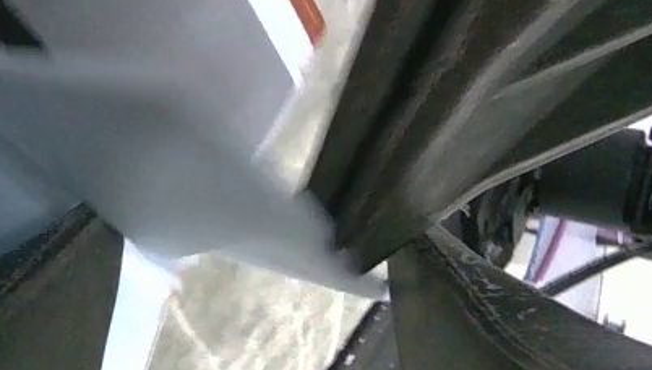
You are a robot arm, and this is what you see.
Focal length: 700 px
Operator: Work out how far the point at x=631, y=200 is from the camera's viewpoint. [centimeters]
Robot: 40.1 centimeters.
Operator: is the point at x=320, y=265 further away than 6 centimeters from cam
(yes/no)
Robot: Yes.
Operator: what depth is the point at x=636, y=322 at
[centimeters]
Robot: 107.2 centimeters.
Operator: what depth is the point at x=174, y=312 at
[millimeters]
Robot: 190 millimeters.
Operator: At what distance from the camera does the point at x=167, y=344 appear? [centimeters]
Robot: 19.1 centimeters.
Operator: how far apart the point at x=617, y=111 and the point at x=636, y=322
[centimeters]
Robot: 105.1 centimeters.
